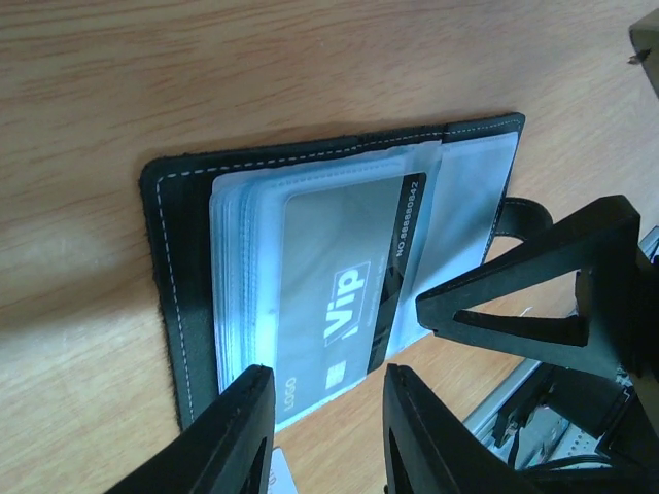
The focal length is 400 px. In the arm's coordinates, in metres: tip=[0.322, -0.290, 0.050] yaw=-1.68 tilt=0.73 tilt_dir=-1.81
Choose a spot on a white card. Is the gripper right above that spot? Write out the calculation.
White card: pixel (282, 478)
Going straight down, the gripper lands at: (265, 327)
Offset right in the picture ≈ 0.007 m
Offset up in the picture ≈ -0.103 m
Picture right, in the arm's axes = (cos(yaw), sin(yaw)) = (cos(-1.68), sin(-1.68)) = (-0.109, -0.994)
Picture up, in the arm's axes = (-sin(yaw), cos(yaw)) = (0.994, -0.109)
Move = offset right × picture right + offset up × picture up = 0.007 × (-0.109, -0.994) + (-0.103) × (0.994, -0.109) = (-0.103, 0.004) m
Target = tip + move = (0.322, -0.290) + (-0.103, 0.004) = (0.219, -0.286) m
Distance to move = √((-0.103)² + 0.004²) = 0.103 m
Lined up (within 0.02 m)? 0.103 ≥ 0.02, so no
